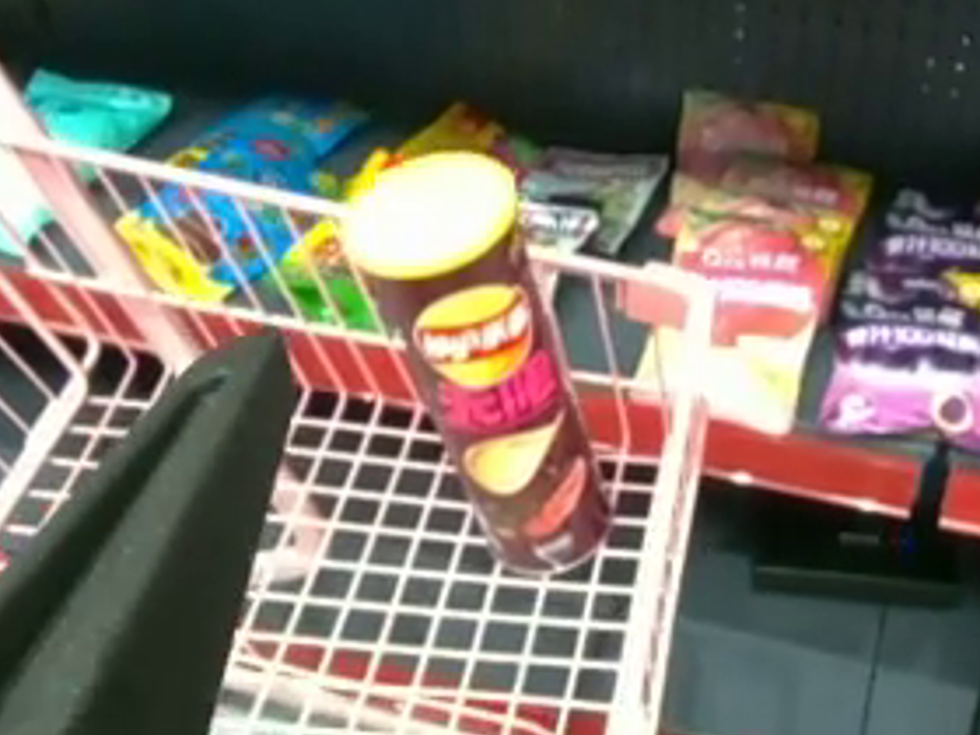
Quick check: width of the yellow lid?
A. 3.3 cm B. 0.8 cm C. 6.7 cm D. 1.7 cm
C
